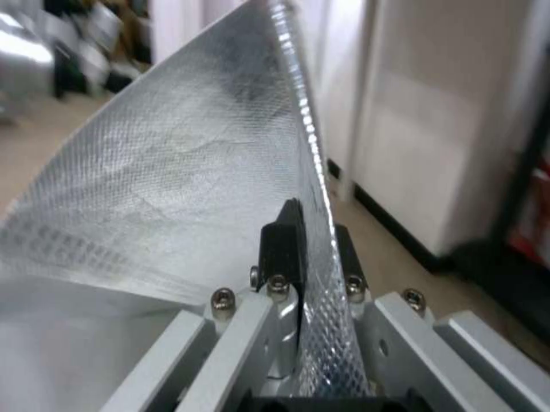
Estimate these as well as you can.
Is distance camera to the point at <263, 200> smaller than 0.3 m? yep
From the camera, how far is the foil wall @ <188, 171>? approx. 0.173 m
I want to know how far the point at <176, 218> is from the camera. approx. 0.178 m
